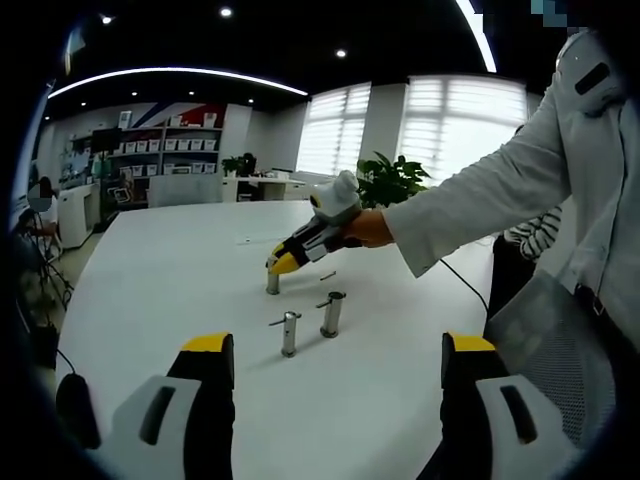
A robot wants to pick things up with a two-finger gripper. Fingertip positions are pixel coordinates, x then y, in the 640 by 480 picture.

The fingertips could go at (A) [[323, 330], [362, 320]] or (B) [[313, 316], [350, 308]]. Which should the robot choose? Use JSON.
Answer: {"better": "B", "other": "misses"}

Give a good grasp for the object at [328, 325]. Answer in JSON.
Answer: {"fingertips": [[324, 304], [342, 325]]}

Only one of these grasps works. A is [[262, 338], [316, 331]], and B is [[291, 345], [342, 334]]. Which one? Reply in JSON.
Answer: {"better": "A", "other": "slips"}

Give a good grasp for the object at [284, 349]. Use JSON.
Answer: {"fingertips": [[269, 334], [308, 333]]}

